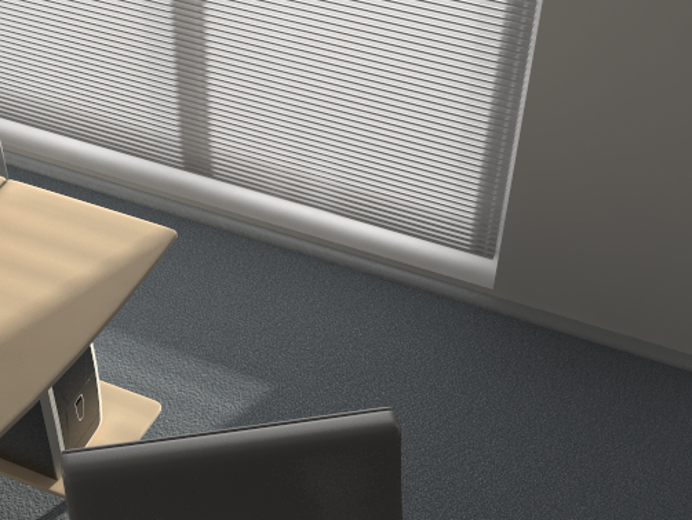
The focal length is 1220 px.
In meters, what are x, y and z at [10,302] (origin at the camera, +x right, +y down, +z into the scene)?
(-0.65, 0.08, 2.33)

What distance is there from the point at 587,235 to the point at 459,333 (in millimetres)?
437

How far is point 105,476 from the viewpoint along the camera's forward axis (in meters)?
1.68

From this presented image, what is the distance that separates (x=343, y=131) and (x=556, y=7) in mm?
752

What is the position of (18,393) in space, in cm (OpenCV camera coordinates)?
(-59, 24, 217)

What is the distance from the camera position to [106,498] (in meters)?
1.69

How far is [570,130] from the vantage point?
2.95 metres

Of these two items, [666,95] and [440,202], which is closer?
[666,95]

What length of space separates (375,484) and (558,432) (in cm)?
140

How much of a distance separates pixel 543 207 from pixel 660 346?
0.50m

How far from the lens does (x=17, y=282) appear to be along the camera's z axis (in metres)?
2.37

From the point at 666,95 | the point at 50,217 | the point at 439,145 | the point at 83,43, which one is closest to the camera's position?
the point at 50,217

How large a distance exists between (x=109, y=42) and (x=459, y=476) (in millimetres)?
1540

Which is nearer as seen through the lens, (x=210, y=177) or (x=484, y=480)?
(x=484, y=480)

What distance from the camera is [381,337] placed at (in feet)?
10.8

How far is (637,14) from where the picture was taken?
2698 mm

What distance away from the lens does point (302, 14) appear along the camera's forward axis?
3.11 m

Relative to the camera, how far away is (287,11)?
3.12 metres

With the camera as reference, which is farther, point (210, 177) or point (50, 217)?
point (210, 177)

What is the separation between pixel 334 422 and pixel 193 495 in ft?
0.74

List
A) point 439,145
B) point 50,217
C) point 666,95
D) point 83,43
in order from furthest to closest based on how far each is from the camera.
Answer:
point 83,43
point 439,145
point 666,95
point 50,217

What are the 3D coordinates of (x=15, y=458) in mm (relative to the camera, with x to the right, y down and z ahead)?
(-761, 459, 2755)

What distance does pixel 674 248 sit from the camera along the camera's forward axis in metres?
3.06
